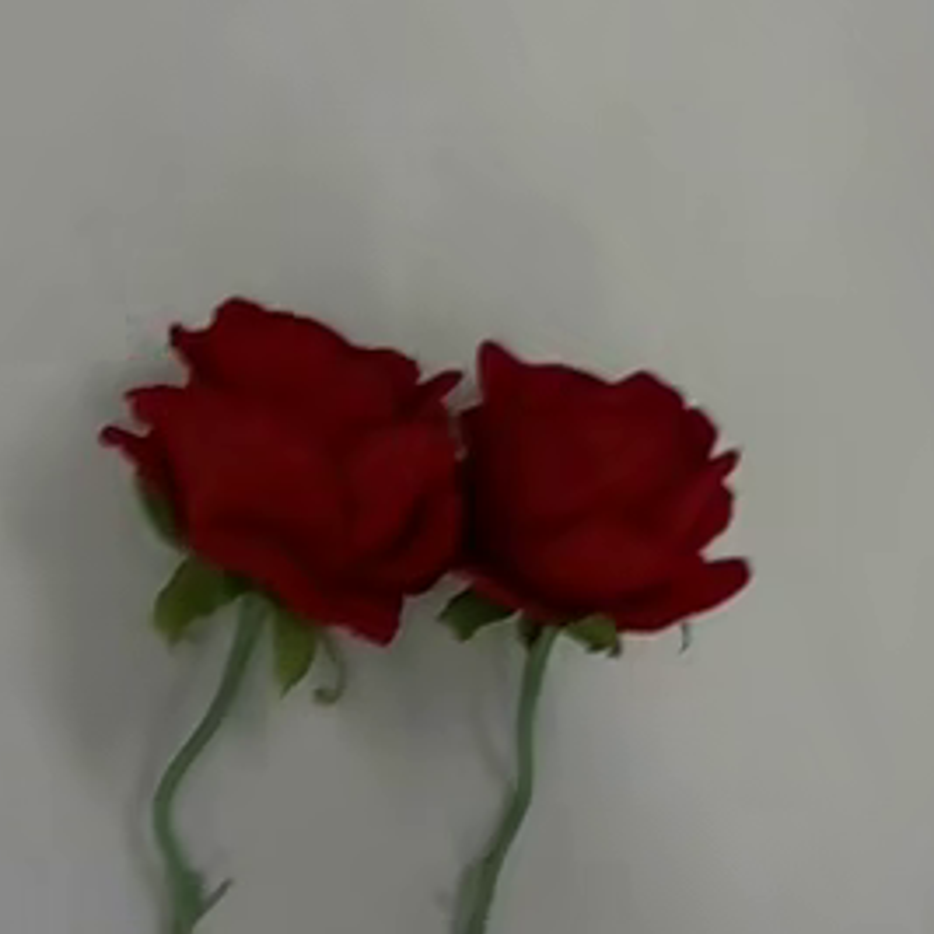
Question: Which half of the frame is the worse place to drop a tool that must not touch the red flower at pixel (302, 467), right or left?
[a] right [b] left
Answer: [b] left

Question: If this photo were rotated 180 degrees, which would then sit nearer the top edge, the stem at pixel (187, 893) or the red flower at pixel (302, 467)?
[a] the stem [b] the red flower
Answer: [a] the stem

